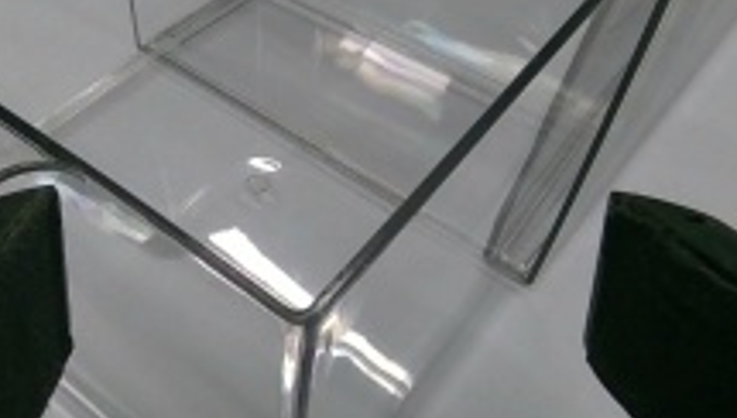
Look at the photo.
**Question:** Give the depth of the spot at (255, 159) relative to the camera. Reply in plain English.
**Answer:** In camera coordinates, the spot at (255, 159) has a depth of 9.0in.

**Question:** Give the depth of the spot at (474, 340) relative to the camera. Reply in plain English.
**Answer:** In camera coordinates, the spot at (474, 340) has a depth of 7.8in.

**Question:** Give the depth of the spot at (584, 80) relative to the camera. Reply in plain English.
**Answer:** In camera coordinates, the spot at (584, 80) has a depth of 5.6in.

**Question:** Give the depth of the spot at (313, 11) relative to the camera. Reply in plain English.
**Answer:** In camera coordinates, the spot at (313, 11) has a depth of 11.0in.

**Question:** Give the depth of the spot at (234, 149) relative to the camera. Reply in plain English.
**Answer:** In camera coordinates, the spot at (234, 149) has a depth of 9.1in.

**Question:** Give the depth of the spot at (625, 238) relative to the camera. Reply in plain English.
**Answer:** In camera coordinates, the spot at (625, 238) has a depth of 3.7in.

